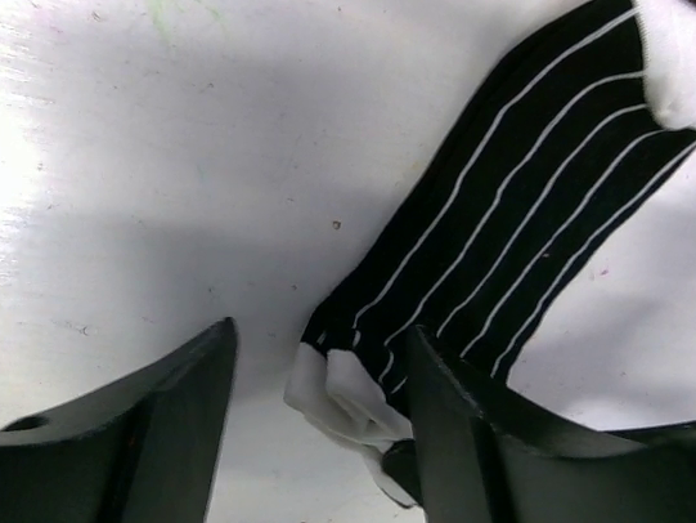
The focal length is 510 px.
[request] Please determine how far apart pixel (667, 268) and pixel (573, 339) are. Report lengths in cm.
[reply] 5.4 cm
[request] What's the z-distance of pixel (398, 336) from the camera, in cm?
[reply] 16.8 cm
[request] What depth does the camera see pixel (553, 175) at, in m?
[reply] 0.168 m
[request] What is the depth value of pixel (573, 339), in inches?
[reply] 8.6 in
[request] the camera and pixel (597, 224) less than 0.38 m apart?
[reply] Yes
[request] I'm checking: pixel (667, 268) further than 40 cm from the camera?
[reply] No
